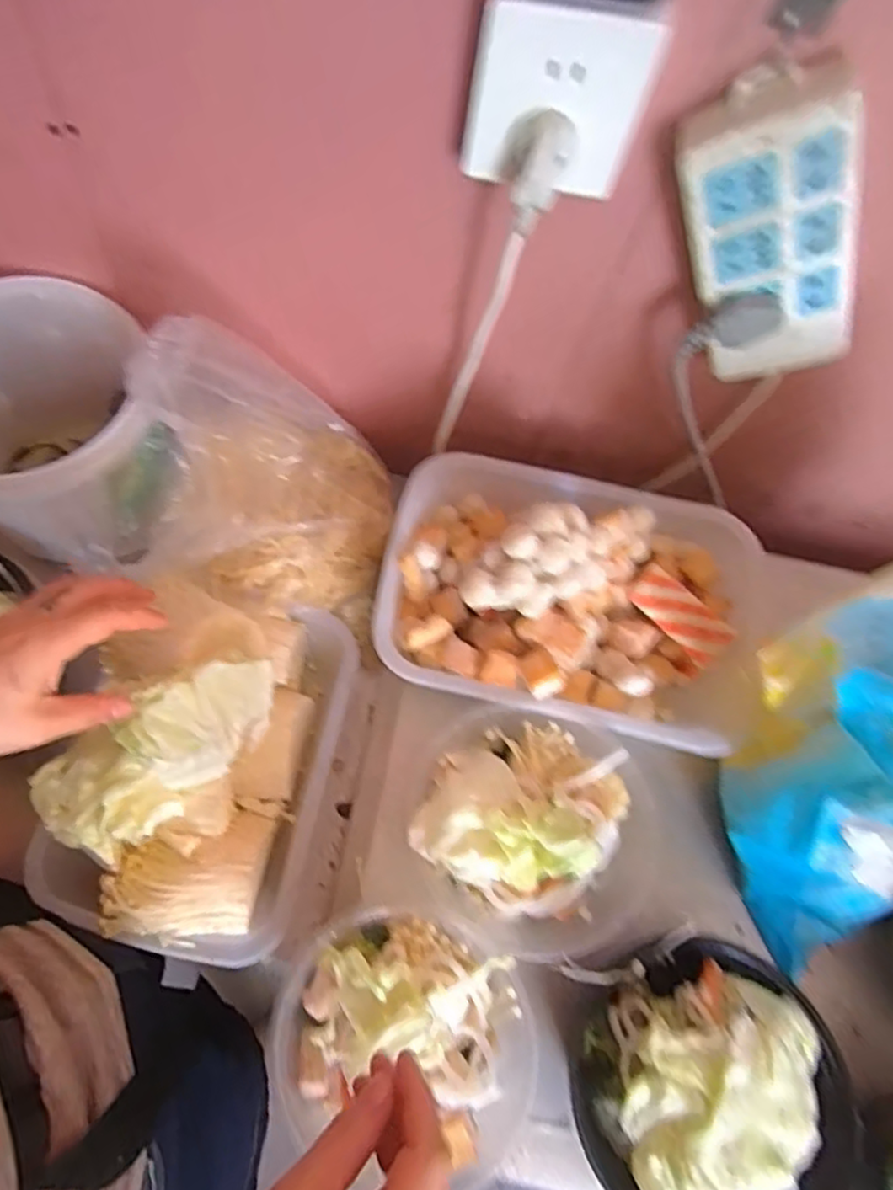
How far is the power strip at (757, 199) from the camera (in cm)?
39.5
